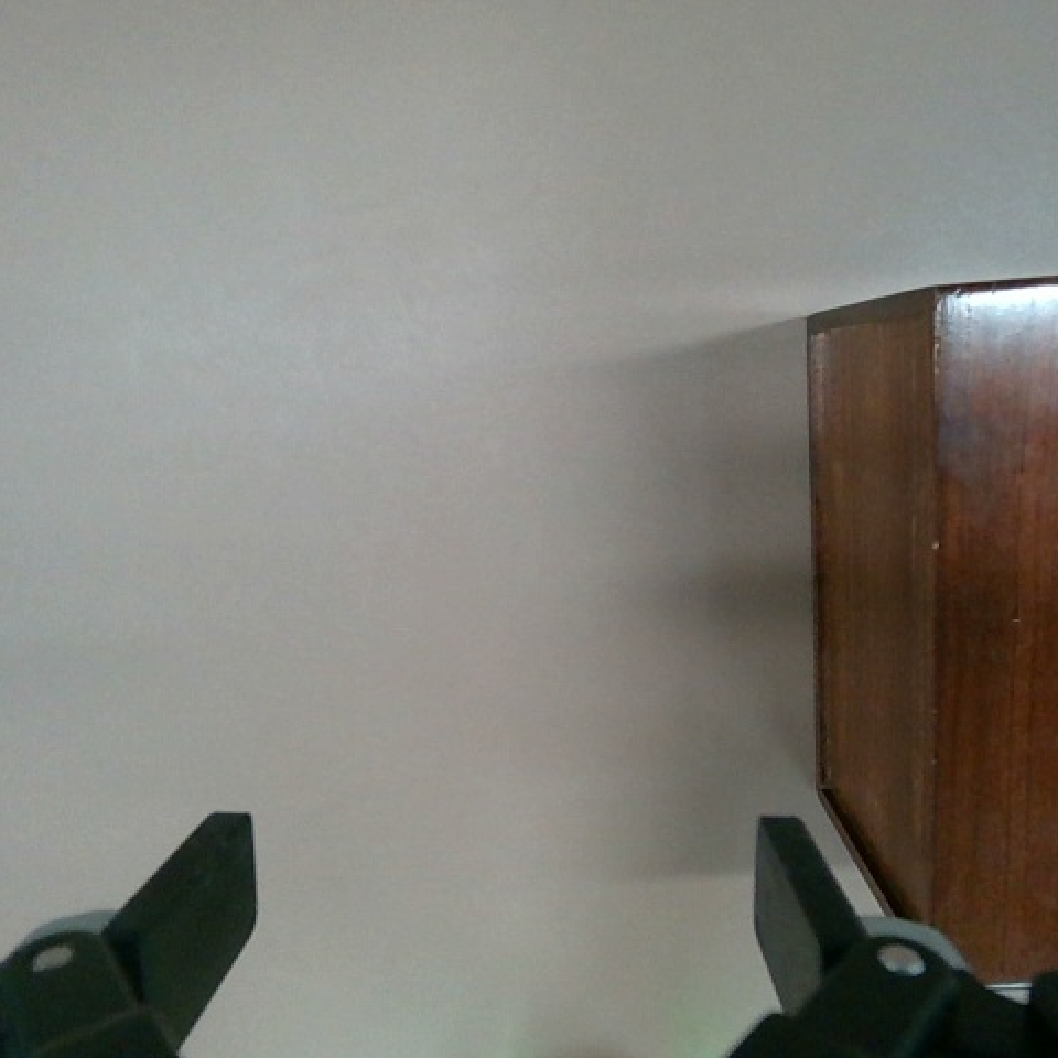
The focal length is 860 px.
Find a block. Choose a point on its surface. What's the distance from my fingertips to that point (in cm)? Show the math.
Where the fingertips would meet: pixel (504, 861), depth ≈ 16.4 cm
Block: pixel (1032, 446), depth ≈ 37.6 cm
Forward = object depth - fingertip depth = 37.6 - 16.4 = 21.2 cm
Right of the fingertips ≈ 22.0 cm
Down from the fingertips ≈ -10.3 cm
Straight-line distance = √(forward² + right² + down²) = √(21.2² + 22.0² + (-10.3)²) = 32.2 cm
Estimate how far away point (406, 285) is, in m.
0.577
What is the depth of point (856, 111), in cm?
54.9
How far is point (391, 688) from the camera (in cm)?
63.0
